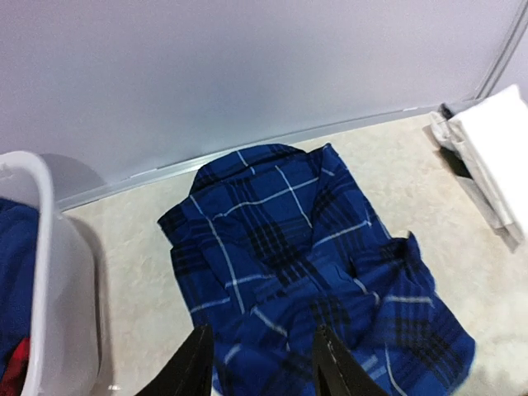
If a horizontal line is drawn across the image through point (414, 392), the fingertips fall above it.
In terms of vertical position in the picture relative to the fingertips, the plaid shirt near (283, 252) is further up.
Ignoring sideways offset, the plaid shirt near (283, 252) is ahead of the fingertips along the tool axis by 19.5 centimetres.
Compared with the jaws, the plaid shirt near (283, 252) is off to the right.
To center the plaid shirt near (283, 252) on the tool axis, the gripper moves 2.3 centimetres to the right and 10.5 centimetres down.
